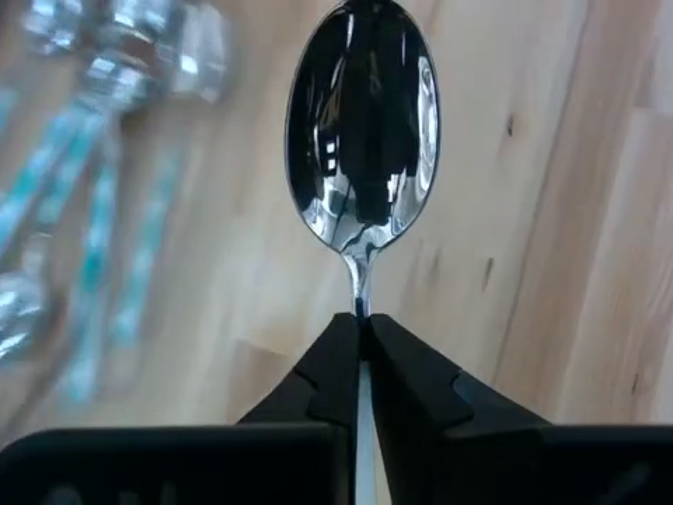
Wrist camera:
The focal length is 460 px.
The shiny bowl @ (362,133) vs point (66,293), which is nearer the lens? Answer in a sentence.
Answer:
Depth-wise, of the shiny bowl @ (362,133) and point (66,293), the nearer is the shiny bowl @ (362,133).
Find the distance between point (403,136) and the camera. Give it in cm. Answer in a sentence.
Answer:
In camera coordinates, point (403,136) has a depth of 10.0 centimetres.
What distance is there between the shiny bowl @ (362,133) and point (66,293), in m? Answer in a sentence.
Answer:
A string stretched from the shiny bowl @ (362,133) to point (66,293) would measure 0.201 metres.
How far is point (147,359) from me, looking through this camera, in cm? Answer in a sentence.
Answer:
Seen from the camera, point (147,359) lies at a depth of 23.0 centimetres.
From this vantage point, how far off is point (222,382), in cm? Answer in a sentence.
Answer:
The estimated depth of point (222,382) from the camera is 22.9 centimetres.
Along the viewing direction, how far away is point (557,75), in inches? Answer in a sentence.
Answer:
The distance from the camera to point (557,75) is 9.6 inches.
